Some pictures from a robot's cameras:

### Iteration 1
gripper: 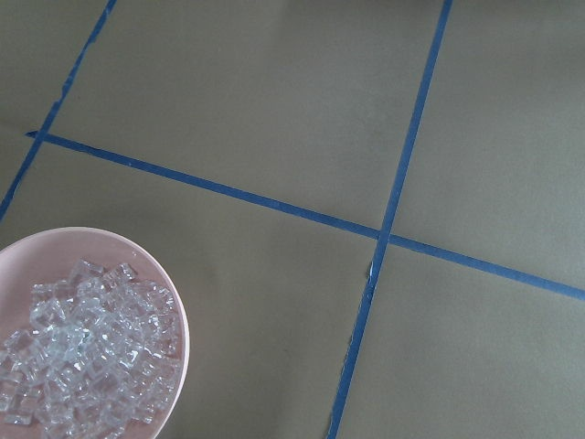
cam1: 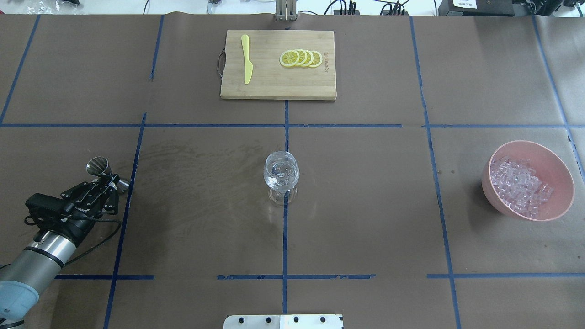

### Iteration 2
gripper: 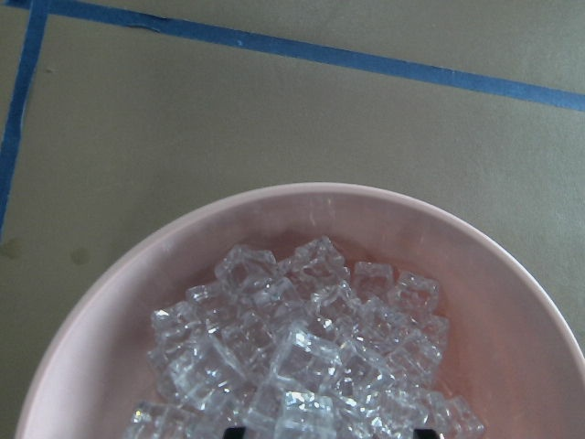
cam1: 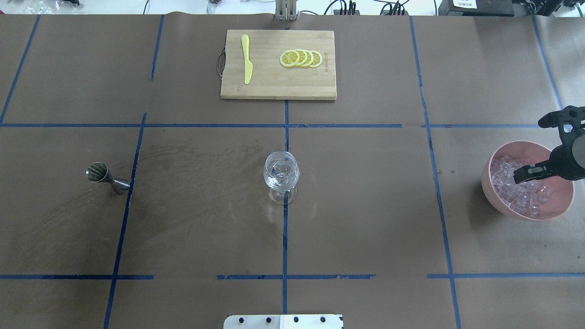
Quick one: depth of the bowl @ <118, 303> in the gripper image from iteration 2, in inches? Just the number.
6.2
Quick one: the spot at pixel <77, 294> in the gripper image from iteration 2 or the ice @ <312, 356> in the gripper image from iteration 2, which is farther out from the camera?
spot at pixel <77, 294> in the gripper image from iteration 2
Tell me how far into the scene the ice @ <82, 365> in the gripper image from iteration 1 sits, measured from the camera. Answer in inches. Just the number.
14.6
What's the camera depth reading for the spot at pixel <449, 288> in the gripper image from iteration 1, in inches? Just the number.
16.7
